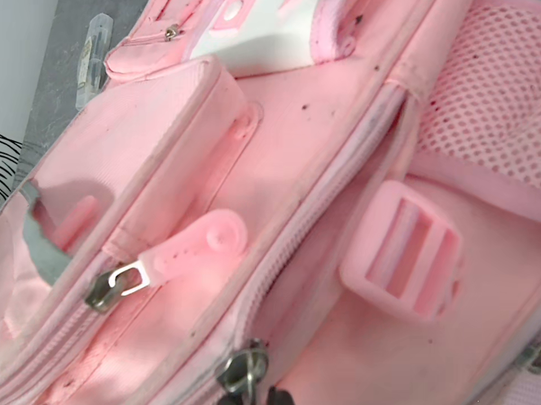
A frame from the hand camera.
Does the camera see the surface at (374, 13) from a shorter distance than the surface at (212, 384)? Return a boolean.
False
Looking at this photo, what's the depth of the surface at (372, 293)?
About 11.0 cm.
Say the depth of the surface at (126, 334).
About 12.7 cm.
